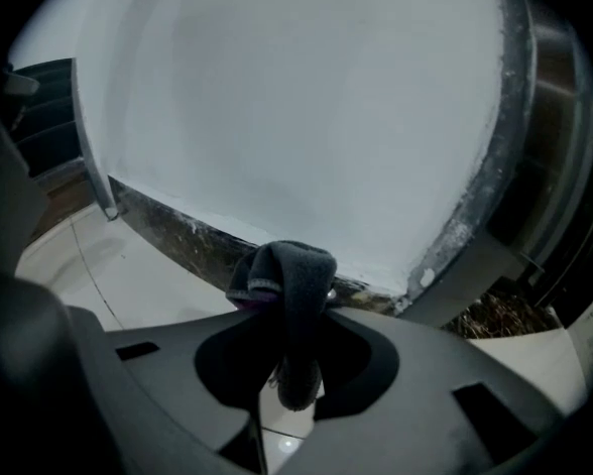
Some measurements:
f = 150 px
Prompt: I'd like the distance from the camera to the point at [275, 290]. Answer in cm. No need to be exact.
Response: About 9 cm.

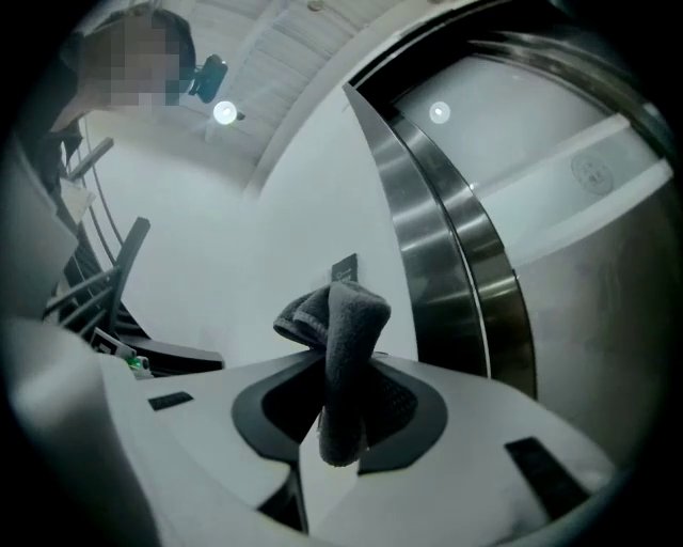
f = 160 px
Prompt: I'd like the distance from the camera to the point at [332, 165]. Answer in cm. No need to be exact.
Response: About 59 cm.

